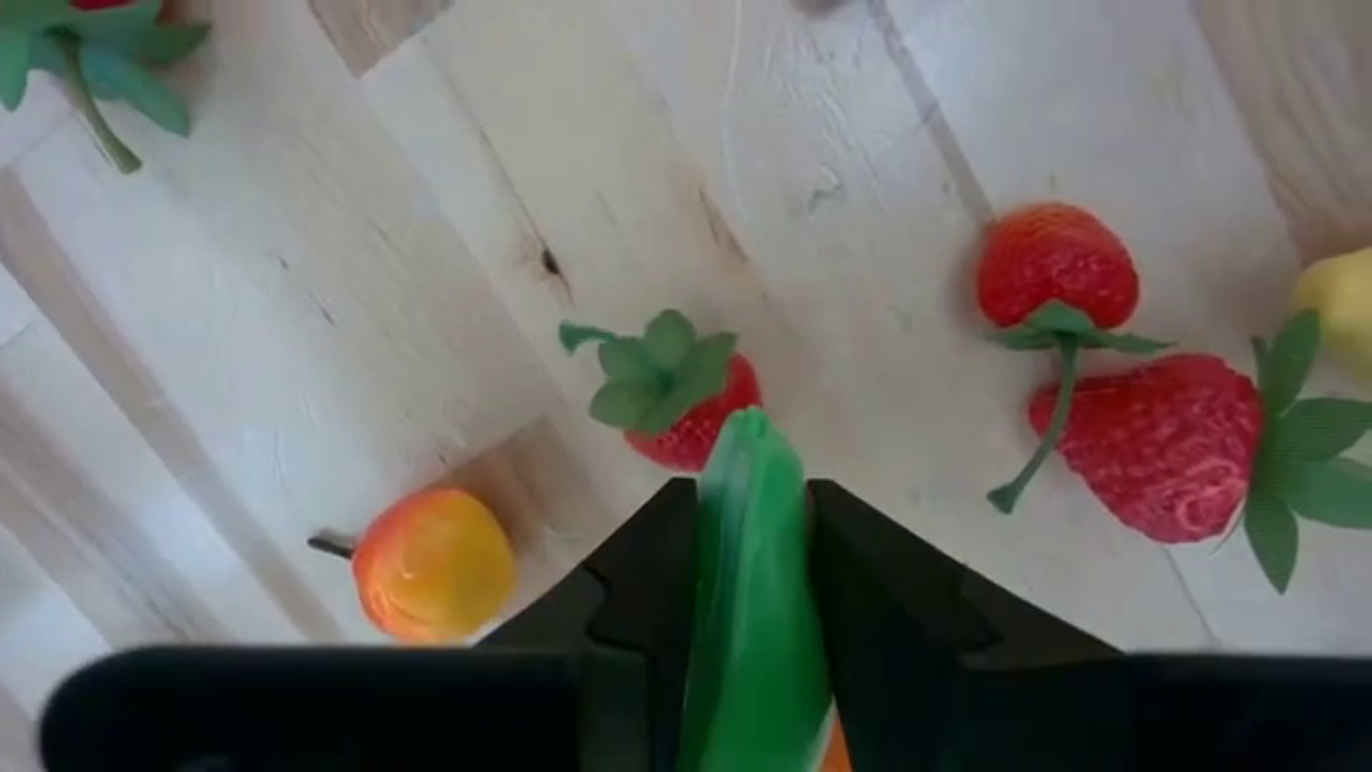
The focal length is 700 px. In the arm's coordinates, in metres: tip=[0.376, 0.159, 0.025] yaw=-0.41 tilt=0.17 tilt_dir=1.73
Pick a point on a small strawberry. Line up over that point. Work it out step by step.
Small strawberry: at (678, 378)
Going straight down, the gripper lands at: (754, 509)
Error right in the image: about -0.014 m
Error up in the image: about 0.017 m
Image right, in the arm's axes = (cos(yaw), sin(yaw)) = (cos(-0.41), sin(-0.41)) = (0.917, -0.399)
Image up, in the arm's axes = (-sin(yaw), cos(yaw)) = (0.399, 0.917)
Move = error right * image right + error up * image up = -0.014 * (0.917, -0.399) + 0.017 * (0.399, 0.917) = (-0.006, 0.021) m
Target = tip + move = (0.376, 0.159) + (-0.006, 0.021) = (0.370, 0.180) m
Length of the move = sqrt((-0.006)^2 + 0.021^2) = 0.022 m
Already lined up (within 0.02 m)? 0.022 >= 0.02, so no
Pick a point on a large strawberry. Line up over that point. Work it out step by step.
Large strawberry: at (1188, 440)
Going straight down, the gripper lands at: (754, 509)
Error right in the image: about 0.069 m
Error up in the image: about 0.009 m
Image right, in the arm's axes = (cos(yaw), sin(yaw)) = (cos(-0.41), sin(-0.41)) = (0.917, -0.399)
Image up, in the arm's axes = (-sin(yaw), cos(yaw)) = (0.399, 0.917)
Move = error right * image right + error up * image up = 0.069 * (0.917, -0.399) + 0.009 * (0.399, 0.917) = (0.067, -0.019) m
Target = tip + move = (0.376, 0.159) + (0.067, -0.019) = (0.443, 0.140) m
Length of the move = sqrt(0.067^2 + (-0.019)^2) = 0.070 m
Already lined up (within 0.02 m)? 0.070 >= 0.02, so no
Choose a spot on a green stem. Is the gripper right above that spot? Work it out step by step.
Green stem: at (125, 161)
Going straight down, the gripper lands at: (754, 509)
Error right in the image: about -0.114 m
Error up in the image: about 0.054 m
Image right, in the arm's axes = (cos(yaw), sin(yaw)) = (cos(-0.41), sin(-0.41)) = (0.917, -0.399)
Image up, in the arm's axes = (-sin(yaw), cos(yaw)) = (0.399, 0.917)
Move = error right * image right + error up * image up = -0.114 * (0.917, -0.399) + 0.054 * (0.399, 0.917) = (-0.083, 0.095) m
Target = tip + move = (0.376, 0.159) + (-0.083, 0.095) = (0.293, 0.254) m
Length of the move = sqrt((-0.083)^2 + 0.095^2) = 0.126 m
Lined up (within 0.02 m)? 0.126 >= 0.02, so no
